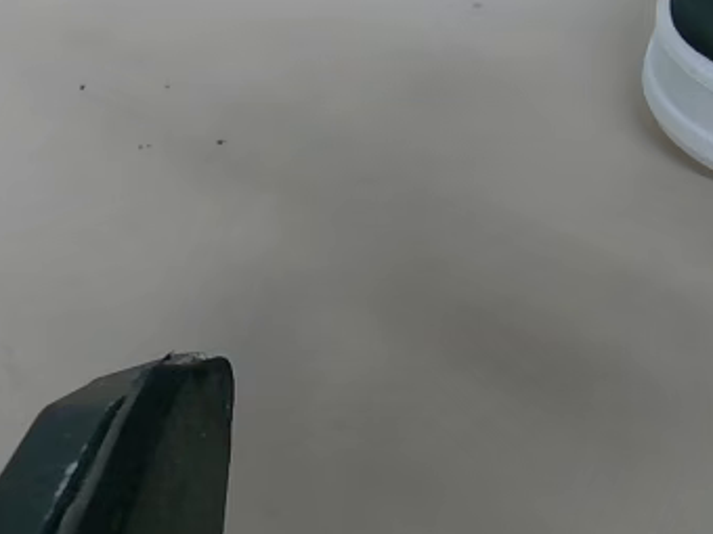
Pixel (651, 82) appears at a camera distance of 15.3cm.
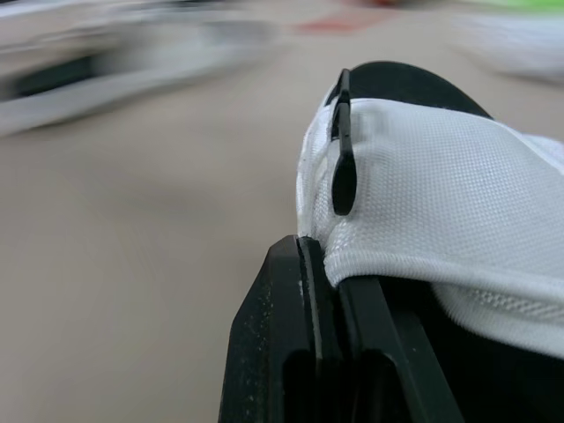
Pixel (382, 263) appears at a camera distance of 6.3cm.
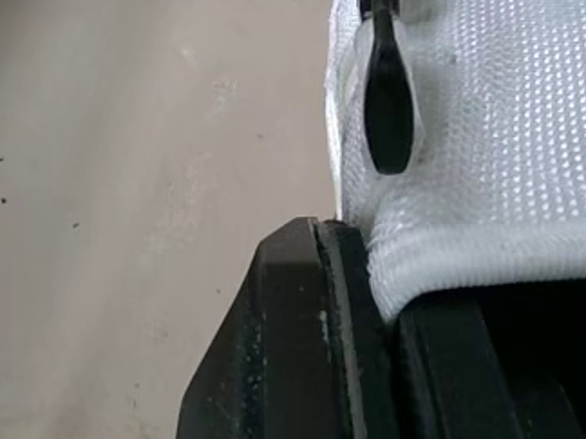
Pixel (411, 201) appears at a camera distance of 7.0cm.
